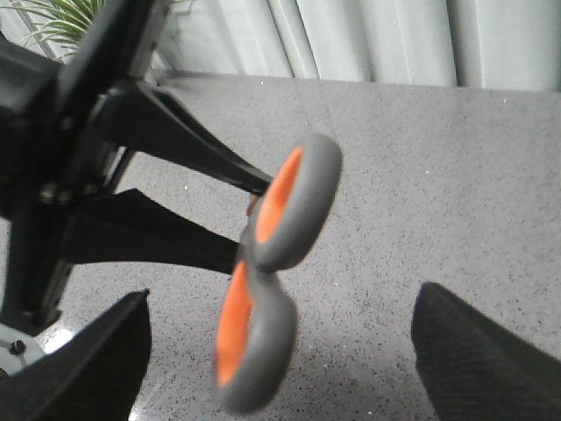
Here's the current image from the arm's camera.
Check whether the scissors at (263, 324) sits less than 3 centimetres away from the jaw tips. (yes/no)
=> Yes.
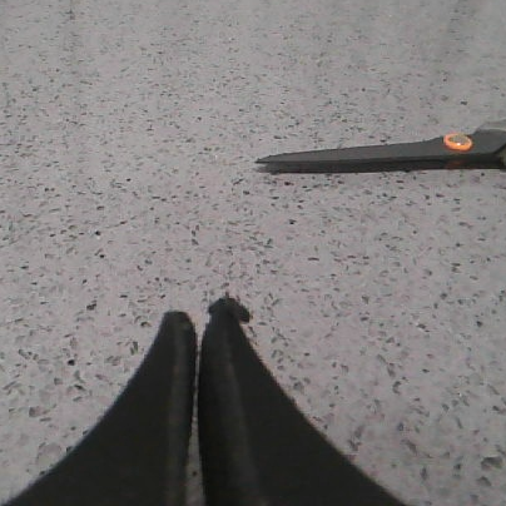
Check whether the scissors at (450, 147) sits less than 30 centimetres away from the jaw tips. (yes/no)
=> Yes.
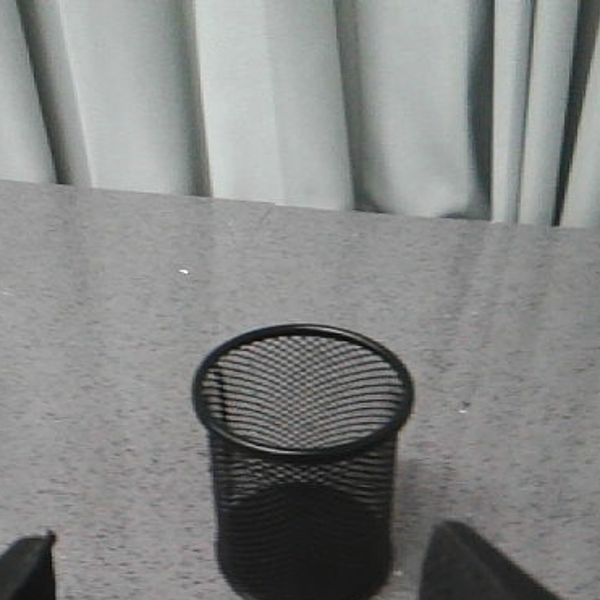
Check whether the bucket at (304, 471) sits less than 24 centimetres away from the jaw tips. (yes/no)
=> Yes.
